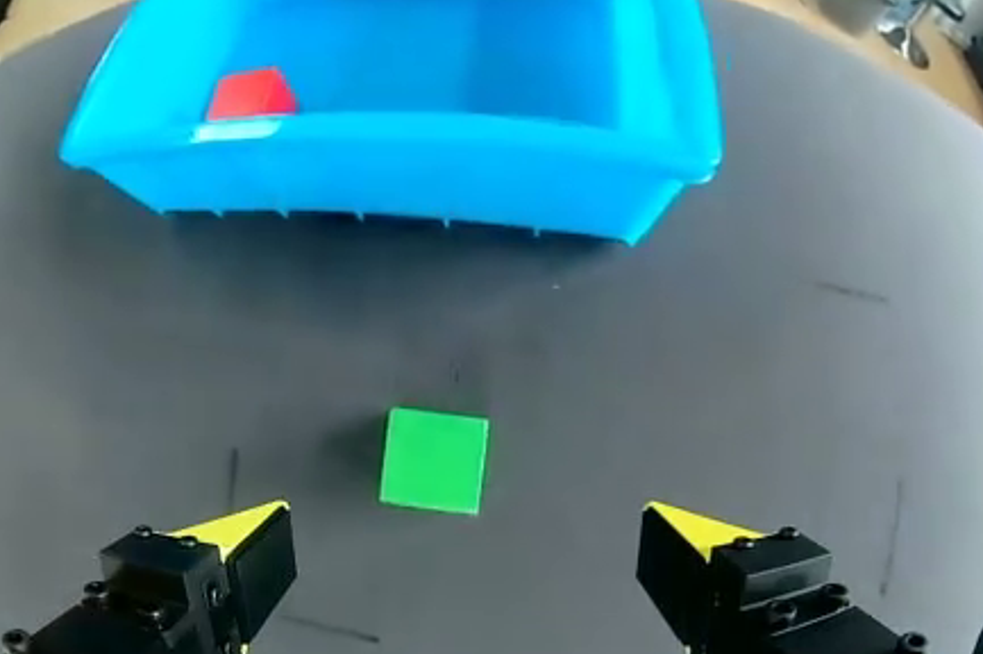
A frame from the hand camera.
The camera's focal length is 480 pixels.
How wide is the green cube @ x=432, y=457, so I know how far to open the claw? 31 mm.
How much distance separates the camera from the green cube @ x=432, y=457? 140 mm.
